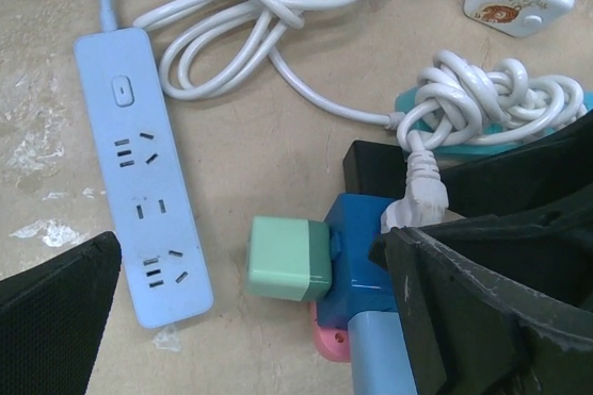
In the camera view, which side of the long pale blue power strip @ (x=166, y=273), right or left, faces toward the gripper? right
A puck slides from the long pale blue power strip horizontally toward the left border of the image. Will it go over the image's central vertical line? no
